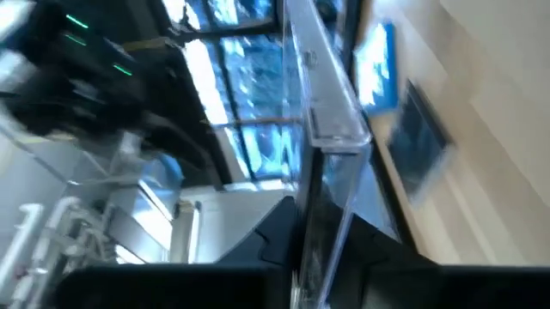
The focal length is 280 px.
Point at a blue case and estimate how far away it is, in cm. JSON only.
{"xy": [377, 63], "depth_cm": 49.3}
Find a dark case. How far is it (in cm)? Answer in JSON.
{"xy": [420, 141], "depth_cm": 38.0}
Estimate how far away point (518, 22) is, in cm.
21.4
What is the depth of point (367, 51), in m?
0.54
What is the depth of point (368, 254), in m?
0.06
